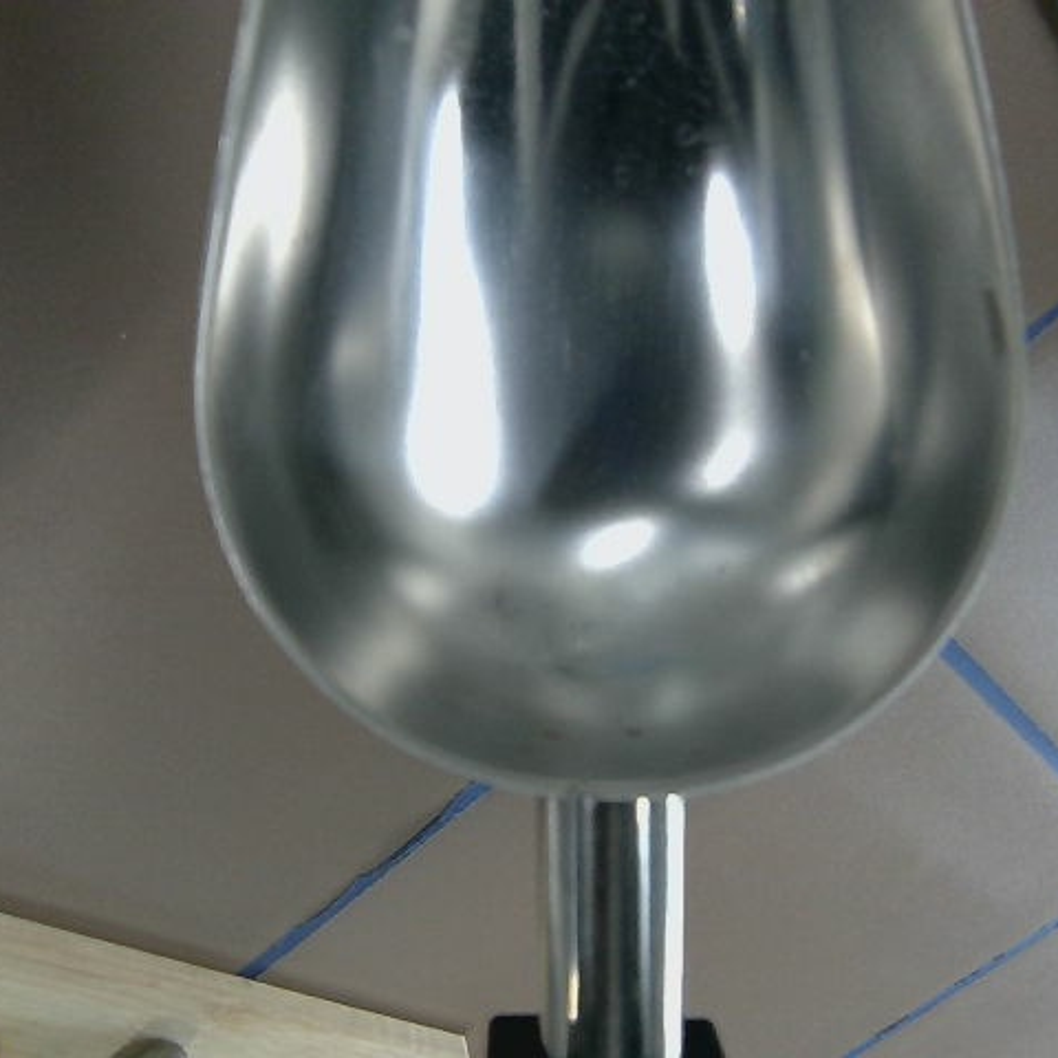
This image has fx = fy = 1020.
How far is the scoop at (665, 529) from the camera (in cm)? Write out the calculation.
True size ≈ 11.0 cm
Opposite edges: (219, 529), (992, 529)
Size in the image = 992 - 219 = 773 px
Depth = focal length · true size / size in the image = 1020 · 11.0 / 773 = 14.5 cm
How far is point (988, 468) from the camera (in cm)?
15.0
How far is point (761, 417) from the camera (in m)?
0.15
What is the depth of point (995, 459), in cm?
15.2
